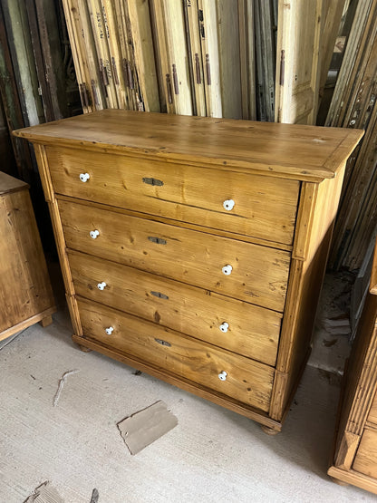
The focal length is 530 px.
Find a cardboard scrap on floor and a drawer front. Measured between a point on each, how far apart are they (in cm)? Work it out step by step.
Cardboard scrap on floor: at (146, 426), depth: about 196.4 cm
Drawer front: at (180, 192), depth: about 164.5 cm
Offset in the image plane: about 84.5 cm
Depth offset = 196.4 - 164.5 = 31.9 cm
Total distance = sqrt(offset in the image plane^2 + depth offset^2) = sqrt(84.5^2 + 31.9^2) = 90.3 cm
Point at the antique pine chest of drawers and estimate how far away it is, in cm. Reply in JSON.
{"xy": [195, 246], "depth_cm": 171.0}
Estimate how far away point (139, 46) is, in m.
1.986
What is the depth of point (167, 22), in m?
1.862
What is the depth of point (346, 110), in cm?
223.6
